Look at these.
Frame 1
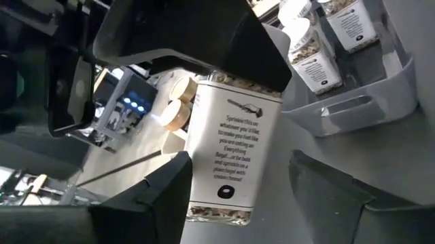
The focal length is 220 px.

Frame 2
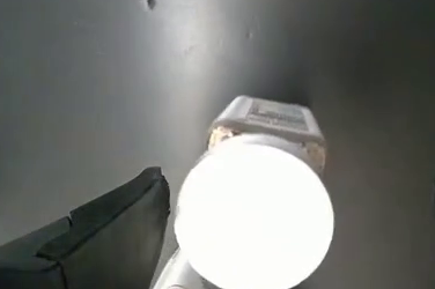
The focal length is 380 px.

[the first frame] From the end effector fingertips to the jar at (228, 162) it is 0.006 m.
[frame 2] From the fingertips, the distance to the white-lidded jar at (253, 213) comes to 0.031 m.
